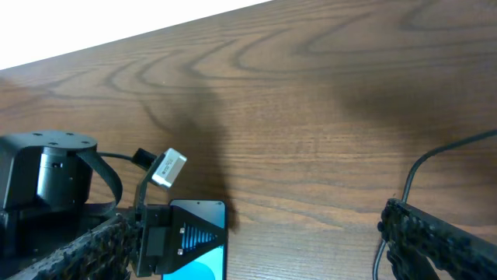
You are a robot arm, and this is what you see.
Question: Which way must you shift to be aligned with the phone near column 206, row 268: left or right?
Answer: left

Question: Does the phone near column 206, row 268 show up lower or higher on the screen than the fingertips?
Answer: lower

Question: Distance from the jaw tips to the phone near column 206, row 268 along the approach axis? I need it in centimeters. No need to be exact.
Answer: approximately 15 cm

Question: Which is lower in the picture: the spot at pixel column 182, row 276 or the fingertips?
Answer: the spot at pixel column 182, row 276

